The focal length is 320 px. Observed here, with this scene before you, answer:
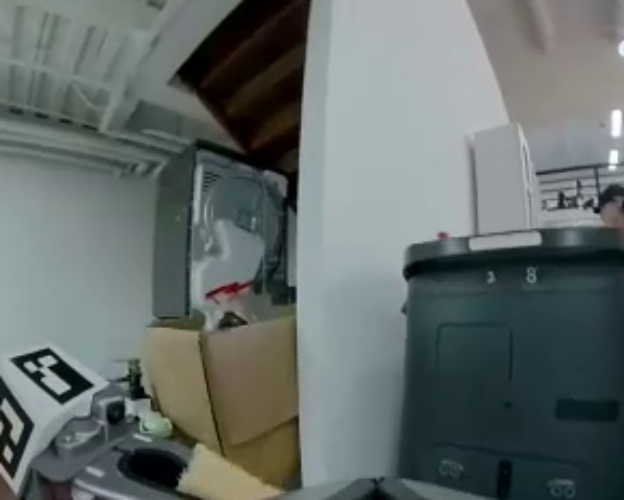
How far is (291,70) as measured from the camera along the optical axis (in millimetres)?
1861

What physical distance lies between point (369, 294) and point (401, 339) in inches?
8.06

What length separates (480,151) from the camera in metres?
1.61

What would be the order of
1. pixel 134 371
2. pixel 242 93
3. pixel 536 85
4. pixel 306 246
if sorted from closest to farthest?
pixel 306 246, pixel 134 371, pixel 242 93, pixel 536 85

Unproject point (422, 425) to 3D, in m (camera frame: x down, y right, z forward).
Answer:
(0.375, 0.231, 0.600)

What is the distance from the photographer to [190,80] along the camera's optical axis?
7.275 ft

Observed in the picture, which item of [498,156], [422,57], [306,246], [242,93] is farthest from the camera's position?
[242,93]

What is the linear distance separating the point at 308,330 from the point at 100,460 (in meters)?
0.61

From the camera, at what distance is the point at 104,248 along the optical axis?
295.3 centimetres

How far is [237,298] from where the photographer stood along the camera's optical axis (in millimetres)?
1166

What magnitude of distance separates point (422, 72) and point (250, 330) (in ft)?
4.17

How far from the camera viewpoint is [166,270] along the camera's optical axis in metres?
1.65

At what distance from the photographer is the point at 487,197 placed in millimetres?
1533

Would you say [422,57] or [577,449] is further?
[422,57]

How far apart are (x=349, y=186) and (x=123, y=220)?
2959 mm

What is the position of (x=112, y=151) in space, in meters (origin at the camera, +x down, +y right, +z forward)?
(-0.890, -1.725, 2.757)

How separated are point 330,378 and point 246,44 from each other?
190.7 centimetres

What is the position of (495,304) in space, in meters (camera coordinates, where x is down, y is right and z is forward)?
(0.093, 0.345, 0.541)

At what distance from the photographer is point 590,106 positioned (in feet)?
11.45

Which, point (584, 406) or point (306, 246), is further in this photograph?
point (306, 246)

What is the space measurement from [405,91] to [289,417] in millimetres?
1171

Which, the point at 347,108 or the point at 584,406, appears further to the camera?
the point at 347,108

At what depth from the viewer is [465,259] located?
58.9 cm
